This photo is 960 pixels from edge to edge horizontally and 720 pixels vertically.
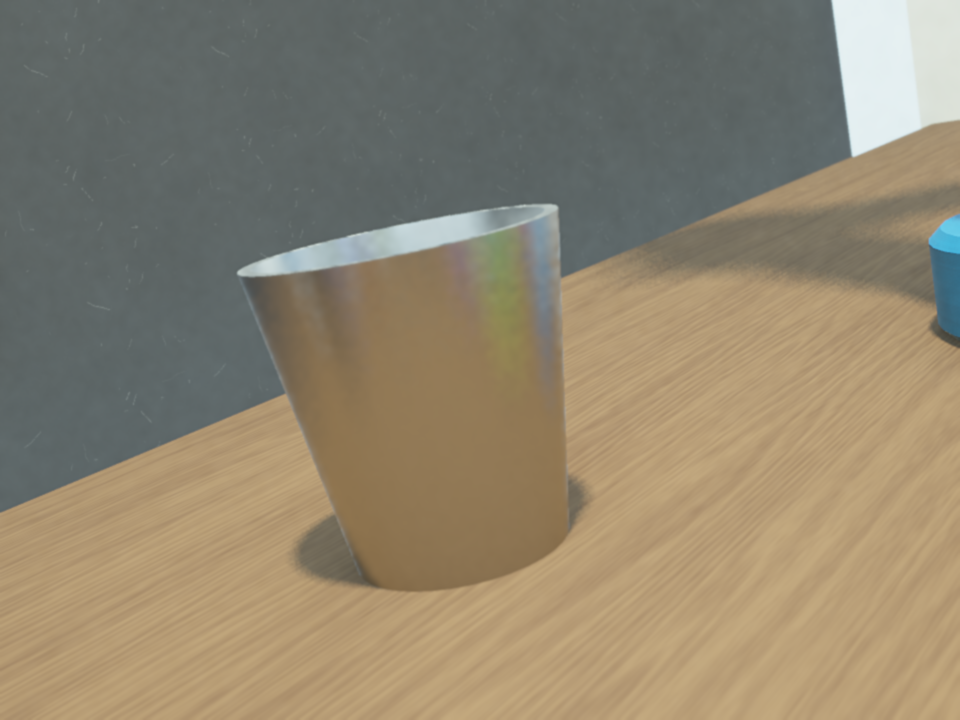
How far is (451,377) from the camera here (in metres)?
0.240

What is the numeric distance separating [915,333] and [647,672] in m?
0.232

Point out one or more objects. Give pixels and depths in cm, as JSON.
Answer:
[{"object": "cup", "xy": [429, 389], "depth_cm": 24.0}]

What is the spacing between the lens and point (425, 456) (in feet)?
0.804

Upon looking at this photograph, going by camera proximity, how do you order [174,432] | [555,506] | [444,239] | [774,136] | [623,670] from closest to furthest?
[623,670] < [555,506] < [444,239] < [174,432] < [774,136]

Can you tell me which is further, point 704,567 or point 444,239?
point 444,239

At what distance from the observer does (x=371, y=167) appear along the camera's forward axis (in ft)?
2.244

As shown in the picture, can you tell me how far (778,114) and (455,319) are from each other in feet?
3.197

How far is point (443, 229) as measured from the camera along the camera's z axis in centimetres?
29.8

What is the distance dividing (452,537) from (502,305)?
52mm

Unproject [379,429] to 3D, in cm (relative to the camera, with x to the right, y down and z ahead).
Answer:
(-2.1, 1.5, 24.4)

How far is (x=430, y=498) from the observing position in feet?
0.815

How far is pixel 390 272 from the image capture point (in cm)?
23.1

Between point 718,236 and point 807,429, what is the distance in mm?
409

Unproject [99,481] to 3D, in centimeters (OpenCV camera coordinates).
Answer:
(-13.6, 4.3, 41.5)

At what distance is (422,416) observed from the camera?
9.53 inches

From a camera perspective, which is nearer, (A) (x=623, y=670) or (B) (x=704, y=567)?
(A) (x=623, y=670)

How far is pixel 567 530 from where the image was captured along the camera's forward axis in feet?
0.899
